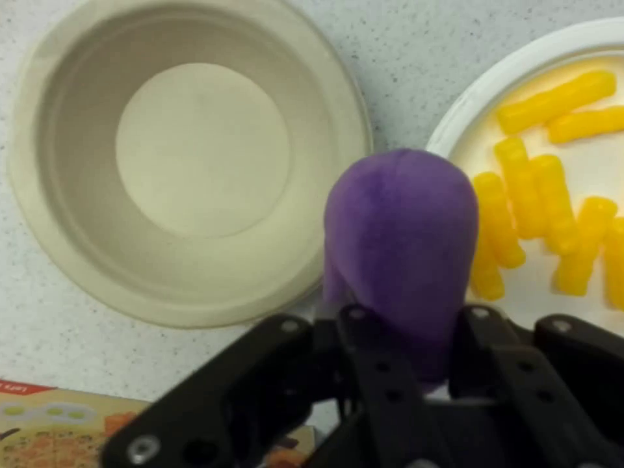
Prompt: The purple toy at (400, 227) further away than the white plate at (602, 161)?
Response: no

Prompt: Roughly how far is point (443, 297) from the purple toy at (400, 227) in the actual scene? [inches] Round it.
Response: 1 in

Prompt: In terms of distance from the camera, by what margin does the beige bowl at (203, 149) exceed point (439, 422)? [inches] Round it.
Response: 6 in

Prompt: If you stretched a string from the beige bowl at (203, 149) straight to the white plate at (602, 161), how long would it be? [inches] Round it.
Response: 8 in

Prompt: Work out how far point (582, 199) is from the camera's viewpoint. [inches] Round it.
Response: 10 in

